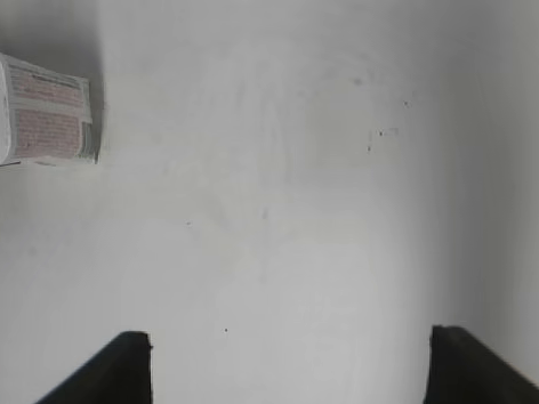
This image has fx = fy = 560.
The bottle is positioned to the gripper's left.
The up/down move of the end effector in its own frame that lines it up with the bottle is 0.025 metres up.
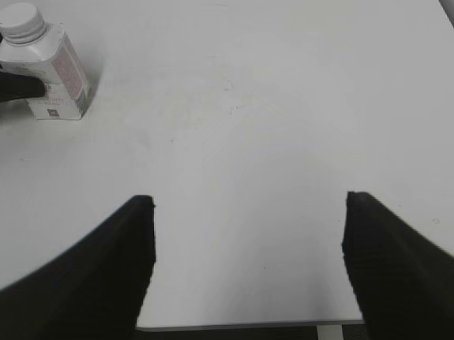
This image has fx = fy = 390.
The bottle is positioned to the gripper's left.
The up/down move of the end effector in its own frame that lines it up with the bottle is 0.001 metres up.
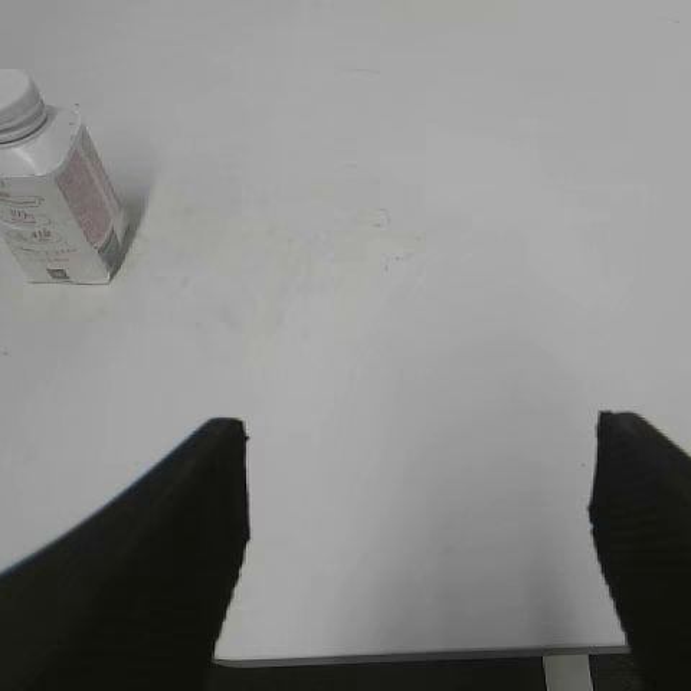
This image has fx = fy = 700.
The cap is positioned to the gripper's left.
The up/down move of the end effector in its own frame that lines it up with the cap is 0.022 metres up.
